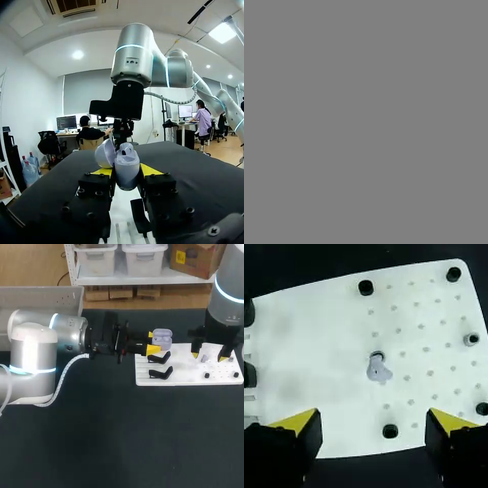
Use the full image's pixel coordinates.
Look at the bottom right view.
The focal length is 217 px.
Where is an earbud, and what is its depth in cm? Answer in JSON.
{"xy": [378, 366], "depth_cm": 14.3}
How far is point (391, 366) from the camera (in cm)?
17.4
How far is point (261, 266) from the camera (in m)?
0.207
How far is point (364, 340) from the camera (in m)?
0.179
